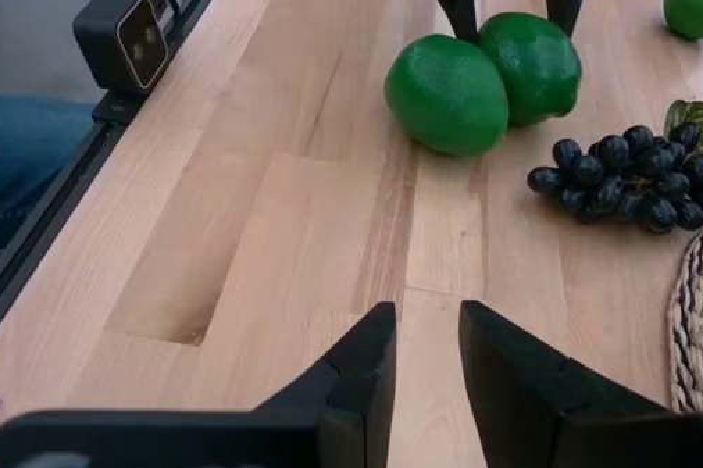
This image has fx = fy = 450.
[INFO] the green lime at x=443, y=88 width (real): 0.076 m
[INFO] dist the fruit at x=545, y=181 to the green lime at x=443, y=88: 0.084 m
